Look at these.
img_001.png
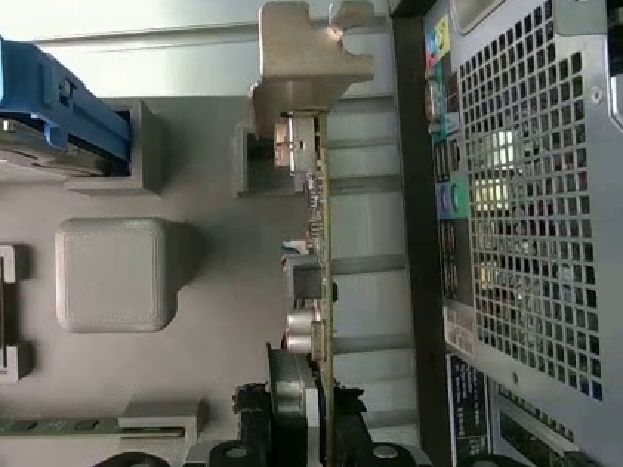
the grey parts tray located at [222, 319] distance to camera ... 11.2 in.
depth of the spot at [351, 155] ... 11.5 in.
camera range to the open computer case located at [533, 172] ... 7.3 in.
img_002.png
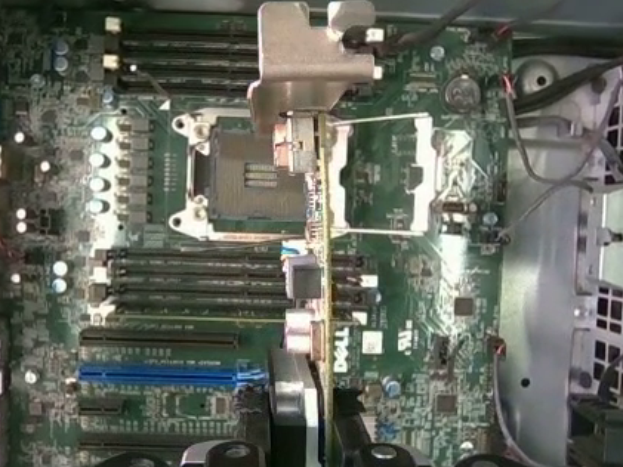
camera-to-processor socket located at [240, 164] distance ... 13.0 in.
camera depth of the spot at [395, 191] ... 13.4 in.
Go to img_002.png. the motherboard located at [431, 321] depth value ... 13.6 in.
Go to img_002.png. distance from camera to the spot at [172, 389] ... 13.1 in.
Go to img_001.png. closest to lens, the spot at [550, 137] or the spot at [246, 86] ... The spot at [550, 137].
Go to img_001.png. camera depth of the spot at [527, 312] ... 7.7 in.
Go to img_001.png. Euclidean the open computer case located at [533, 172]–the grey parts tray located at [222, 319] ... 6.3 in.
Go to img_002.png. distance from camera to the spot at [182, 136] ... 12.9 in.
